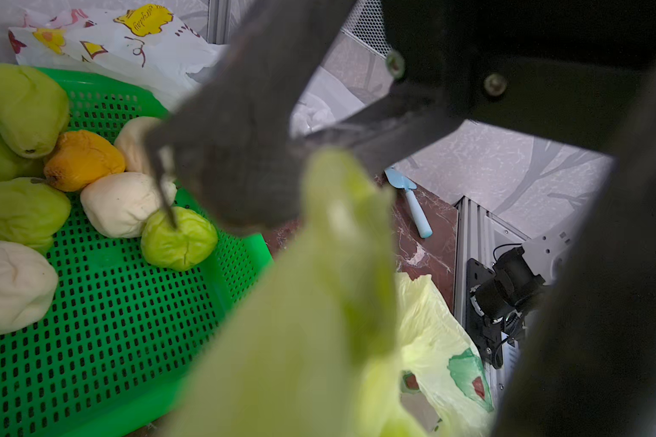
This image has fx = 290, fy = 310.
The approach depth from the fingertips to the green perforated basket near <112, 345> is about 0.137 m.
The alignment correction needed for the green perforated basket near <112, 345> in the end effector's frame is 0.247 m to the left and 0.139 m down.
